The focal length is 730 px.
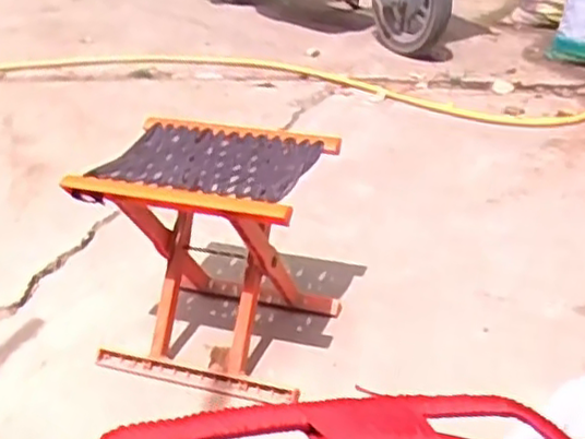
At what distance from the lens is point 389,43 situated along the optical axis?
110.26 inches

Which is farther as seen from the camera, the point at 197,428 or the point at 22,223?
the point at 22,223

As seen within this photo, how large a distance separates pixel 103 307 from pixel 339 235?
0.554m

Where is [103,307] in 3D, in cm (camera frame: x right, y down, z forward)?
(-34.3, 15.9, 132.8)

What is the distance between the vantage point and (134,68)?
2.632 m

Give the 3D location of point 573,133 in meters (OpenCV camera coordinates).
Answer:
(0.771, -0.235, 1.975)

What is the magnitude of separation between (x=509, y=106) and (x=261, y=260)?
136.2 centimetres

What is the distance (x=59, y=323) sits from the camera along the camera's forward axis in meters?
1.285

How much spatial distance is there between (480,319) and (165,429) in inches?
37.43

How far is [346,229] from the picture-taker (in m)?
1.649

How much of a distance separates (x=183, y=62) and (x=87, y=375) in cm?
165.9

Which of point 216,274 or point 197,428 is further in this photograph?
point 216,274

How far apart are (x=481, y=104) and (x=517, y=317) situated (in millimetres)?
1140

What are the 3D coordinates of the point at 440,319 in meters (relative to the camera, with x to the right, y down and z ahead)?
(0.254, 0.171, 1.242)

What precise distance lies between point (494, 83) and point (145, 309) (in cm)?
154.9

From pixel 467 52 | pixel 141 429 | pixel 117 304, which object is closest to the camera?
pixel 141 429

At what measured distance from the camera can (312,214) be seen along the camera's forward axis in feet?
5.400

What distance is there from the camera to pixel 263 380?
1091 mm

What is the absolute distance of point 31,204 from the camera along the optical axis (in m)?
1.617

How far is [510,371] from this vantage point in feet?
3.883

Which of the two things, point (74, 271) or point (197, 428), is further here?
point (74, 271)

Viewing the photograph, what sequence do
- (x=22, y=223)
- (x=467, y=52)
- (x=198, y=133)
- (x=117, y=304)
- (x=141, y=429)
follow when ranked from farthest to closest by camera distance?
(x=467, y=52) → (x=22, y=223) → (x=117, y=304) → (x=198, y=133) → (x=141, y=429)

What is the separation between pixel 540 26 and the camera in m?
2.718
